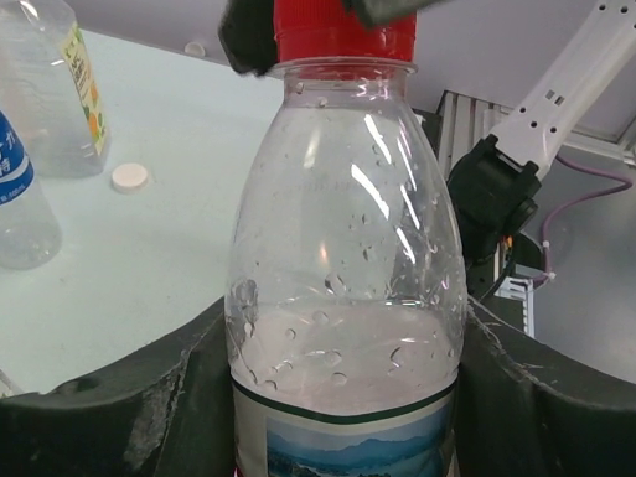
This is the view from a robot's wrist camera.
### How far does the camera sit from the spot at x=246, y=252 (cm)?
~10.8 cm.

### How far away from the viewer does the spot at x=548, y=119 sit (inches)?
~16.9 in.

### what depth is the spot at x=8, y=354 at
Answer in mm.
~446 mm.

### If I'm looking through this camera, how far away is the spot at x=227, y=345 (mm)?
~109 mm.

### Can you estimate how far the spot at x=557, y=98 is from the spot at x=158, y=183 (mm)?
~443 mm.

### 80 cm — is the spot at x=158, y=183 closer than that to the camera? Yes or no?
Yes.

